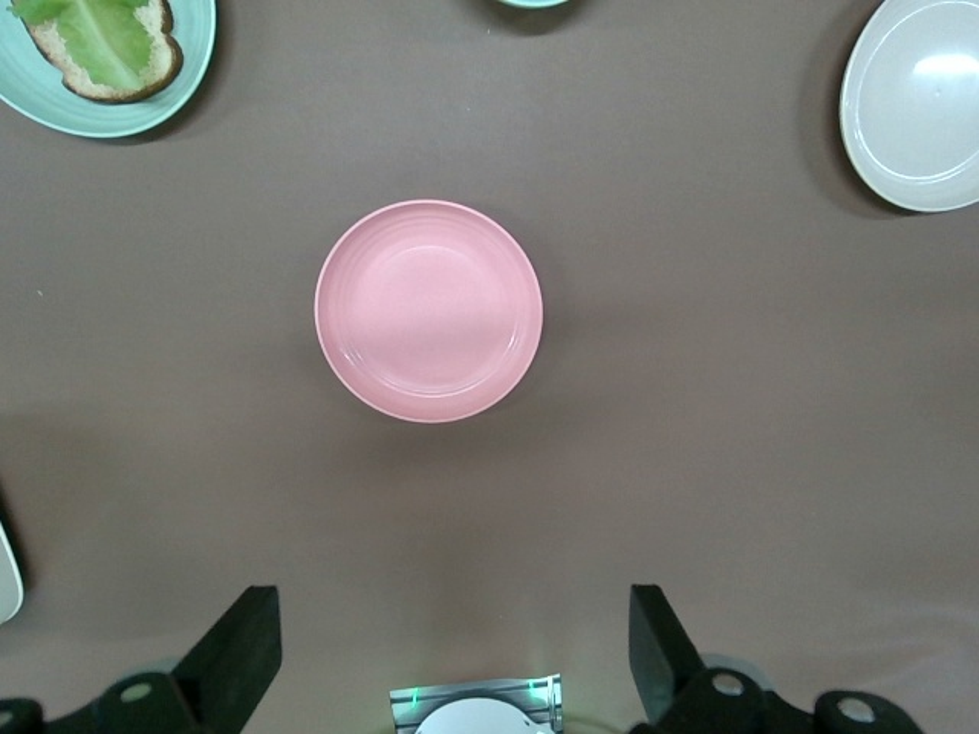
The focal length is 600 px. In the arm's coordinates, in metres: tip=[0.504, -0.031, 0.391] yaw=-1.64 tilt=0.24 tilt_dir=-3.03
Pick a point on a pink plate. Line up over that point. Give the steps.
Pink plate: at (430, 309)
Going straight down, the gripper lands at: (462, 304)
Offset right in the picture: about -0.029 m
Offset up in the picture: about -0.005 m
Picture right, in the arm's axes = (cos(yaw), sin(yaw)) = (cos(-1.64), sin(-1.64)) = (-0.069, -0.998)
Picture up, in the arm's axes = (-sin(yaw), cos(yaw)) = (0.998, -0.069)
Move = offset right * picture right + offset up * picture up = -0.029 * (-0.069, -0.998) + (-0.005) * (0.998, -0.069) = (-0.003, 0.029) m
Goal = tip + move = (0.504, -0.031) + (-0.003, 0.029) = (0.501, -0.002) m
Distance to move = sqrt((-0.003)^2 + 0.029^2) = 0.029 m
Already lined up (within 0.02 m)? 0.029 >= 0.02, so no
